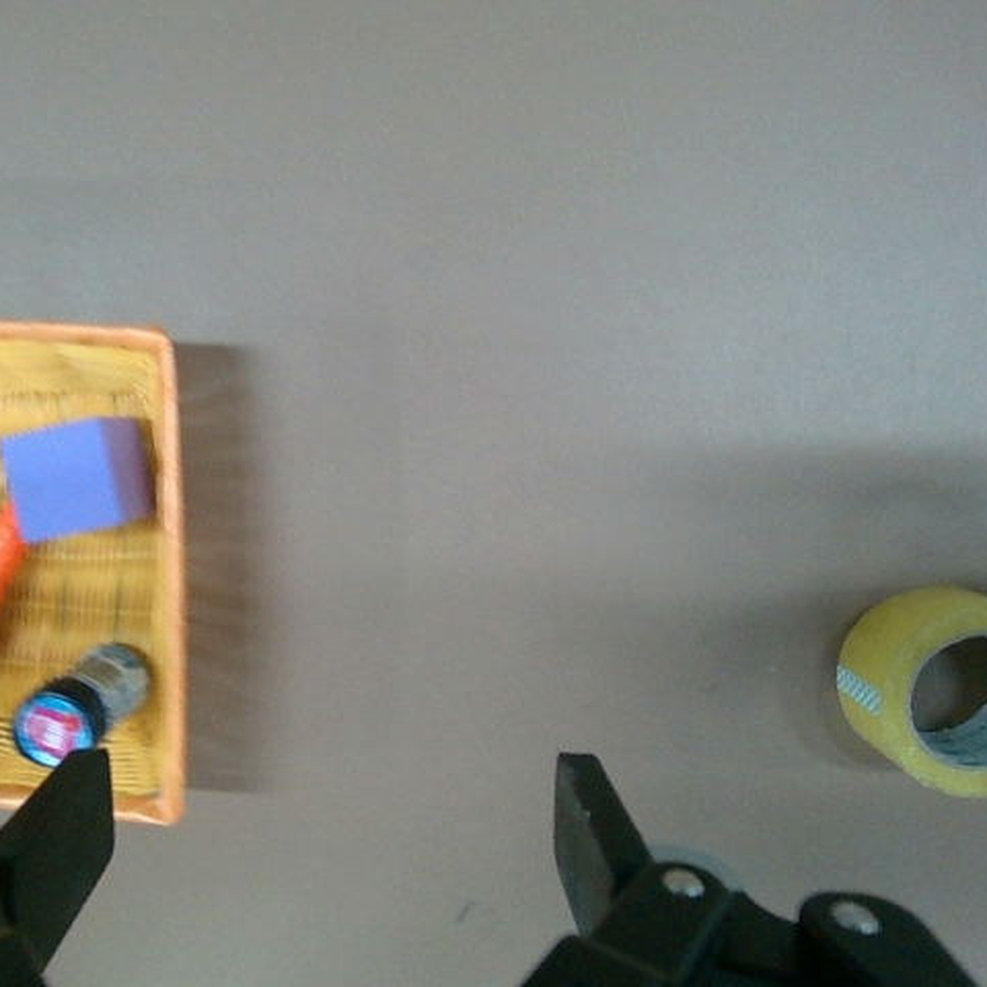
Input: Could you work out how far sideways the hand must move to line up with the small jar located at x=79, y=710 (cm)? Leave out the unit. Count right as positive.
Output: -15.4
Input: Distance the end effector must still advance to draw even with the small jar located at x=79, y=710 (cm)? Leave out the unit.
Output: 25.8
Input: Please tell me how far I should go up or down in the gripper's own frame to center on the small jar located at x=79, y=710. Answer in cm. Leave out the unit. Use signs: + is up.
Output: -7.3
